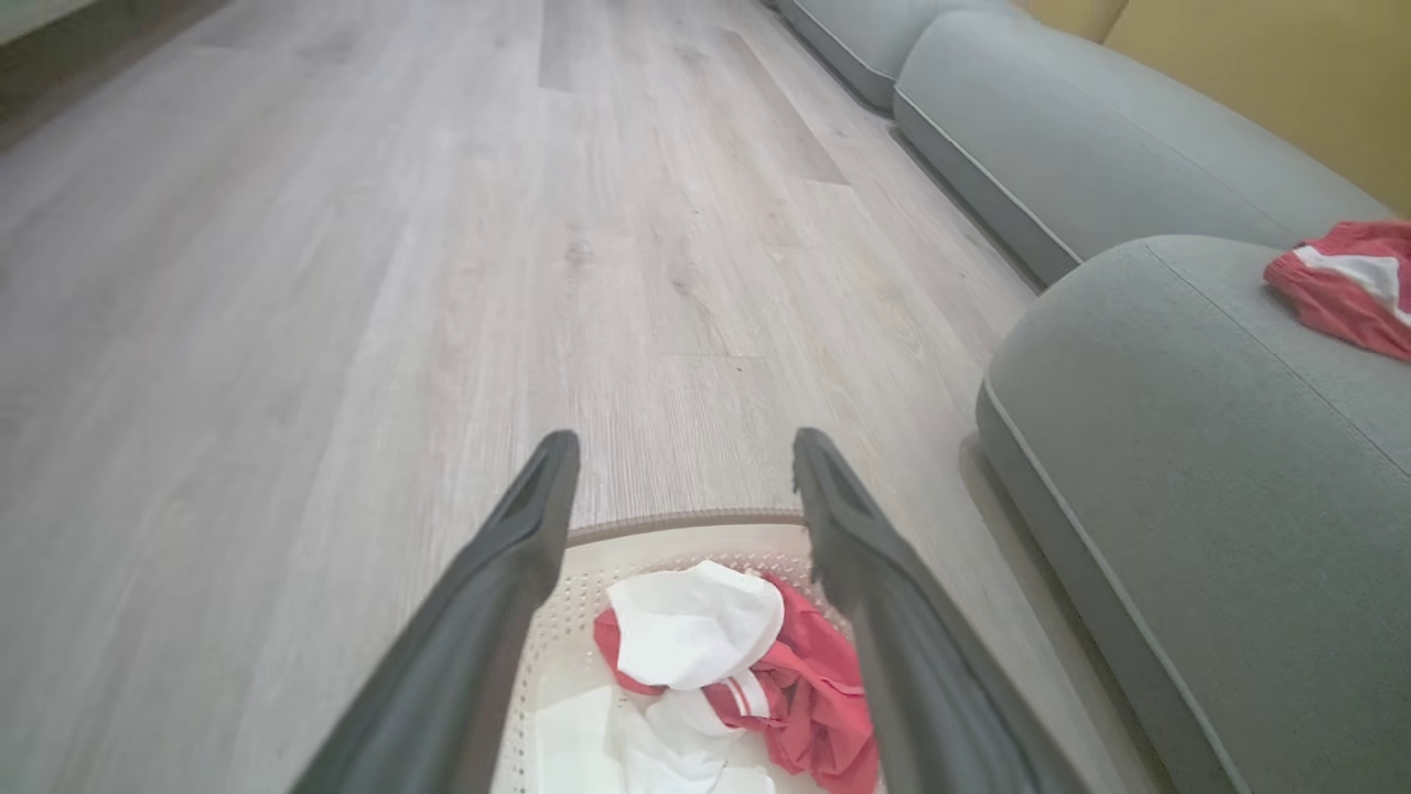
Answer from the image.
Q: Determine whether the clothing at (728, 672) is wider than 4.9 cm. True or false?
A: True.
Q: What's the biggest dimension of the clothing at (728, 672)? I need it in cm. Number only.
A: 12.7
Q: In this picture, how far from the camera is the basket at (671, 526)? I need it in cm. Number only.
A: 41.5
